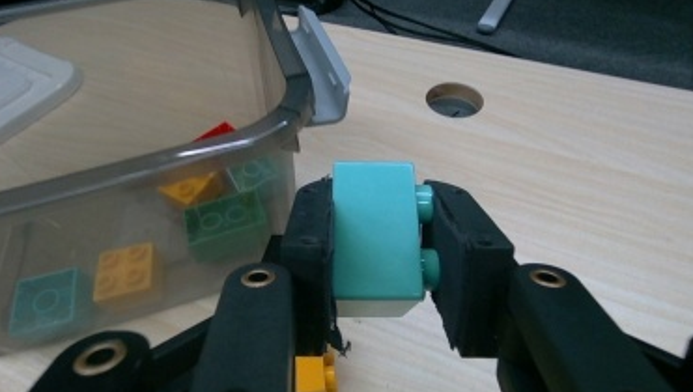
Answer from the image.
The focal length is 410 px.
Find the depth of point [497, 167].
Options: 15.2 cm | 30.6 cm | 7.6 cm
30.6 cm
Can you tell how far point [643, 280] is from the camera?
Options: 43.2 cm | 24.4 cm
24.4 cm
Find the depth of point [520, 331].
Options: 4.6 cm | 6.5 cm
6.5 cm
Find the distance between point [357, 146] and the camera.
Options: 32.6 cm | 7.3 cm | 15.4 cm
32.6 cm
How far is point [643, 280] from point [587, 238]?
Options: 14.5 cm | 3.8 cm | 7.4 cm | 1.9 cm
3.8 cm
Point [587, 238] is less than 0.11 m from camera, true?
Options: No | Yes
No
